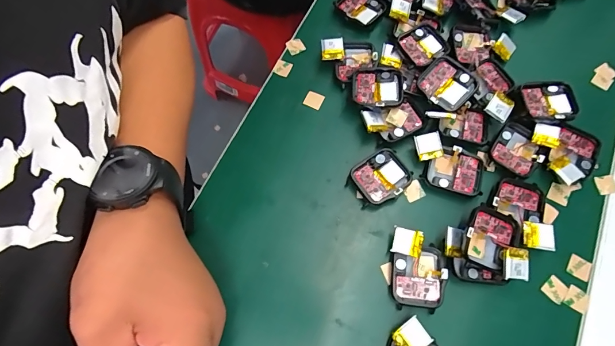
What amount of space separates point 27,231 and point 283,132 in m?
0.189

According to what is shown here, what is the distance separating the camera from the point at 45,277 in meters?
0.217

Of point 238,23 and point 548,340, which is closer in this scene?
point 548,340

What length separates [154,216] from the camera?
223 millimetres

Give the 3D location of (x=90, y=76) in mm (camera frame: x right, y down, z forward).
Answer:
(-117, -52, 195)

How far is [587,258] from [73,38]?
1.203ft

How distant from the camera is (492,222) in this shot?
0.863 feet

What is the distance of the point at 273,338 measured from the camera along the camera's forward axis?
258mm

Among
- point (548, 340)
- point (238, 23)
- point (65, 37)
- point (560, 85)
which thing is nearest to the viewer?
point (65, 37)

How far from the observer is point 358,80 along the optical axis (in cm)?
31.3

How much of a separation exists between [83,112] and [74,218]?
0.065 metres

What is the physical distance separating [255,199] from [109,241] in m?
0.112

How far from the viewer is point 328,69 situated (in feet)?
1.088

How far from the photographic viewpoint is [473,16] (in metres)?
0.340

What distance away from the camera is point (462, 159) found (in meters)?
0.292

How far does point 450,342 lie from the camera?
0.254m

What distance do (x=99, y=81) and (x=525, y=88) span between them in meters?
0.320

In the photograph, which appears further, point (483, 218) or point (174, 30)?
point (174, 30)

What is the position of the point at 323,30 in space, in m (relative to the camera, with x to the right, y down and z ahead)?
(0.016, -0.139, 0.351)

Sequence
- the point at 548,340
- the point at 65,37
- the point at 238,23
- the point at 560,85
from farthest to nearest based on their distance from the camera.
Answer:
1. the point at 238,23
2. the point at 560,85
3. the point at 548,340
4. the point at 65,37

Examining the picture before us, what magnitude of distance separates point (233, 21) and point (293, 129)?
23.83 inches

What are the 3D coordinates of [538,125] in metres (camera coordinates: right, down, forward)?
(0.190, -0.039, 0.296)

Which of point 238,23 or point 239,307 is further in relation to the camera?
point 238,23
